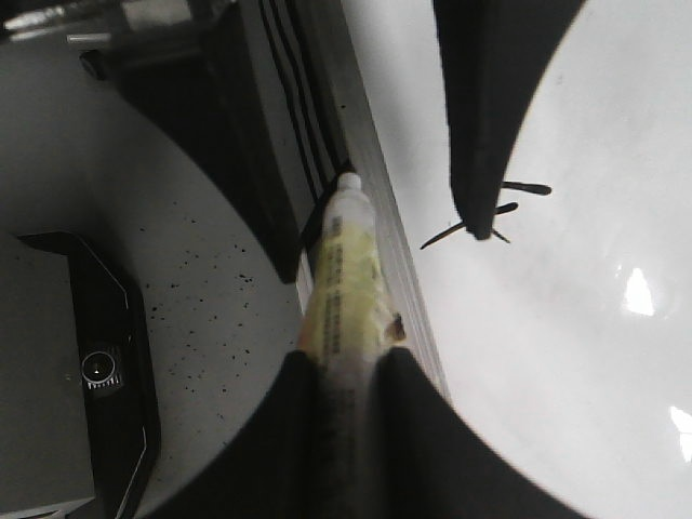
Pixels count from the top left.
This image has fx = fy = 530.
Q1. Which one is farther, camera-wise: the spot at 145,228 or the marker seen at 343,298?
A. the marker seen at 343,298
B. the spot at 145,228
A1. B

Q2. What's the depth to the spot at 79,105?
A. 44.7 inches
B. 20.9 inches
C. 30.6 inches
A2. A

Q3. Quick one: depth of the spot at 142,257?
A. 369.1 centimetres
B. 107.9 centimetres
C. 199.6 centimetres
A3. B

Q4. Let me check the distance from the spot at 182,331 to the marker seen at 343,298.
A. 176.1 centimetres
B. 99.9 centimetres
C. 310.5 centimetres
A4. B

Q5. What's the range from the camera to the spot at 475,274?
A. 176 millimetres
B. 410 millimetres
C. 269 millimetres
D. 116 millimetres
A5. C

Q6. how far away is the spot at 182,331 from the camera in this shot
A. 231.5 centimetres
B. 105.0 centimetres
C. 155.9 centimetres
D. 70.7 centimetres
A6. B

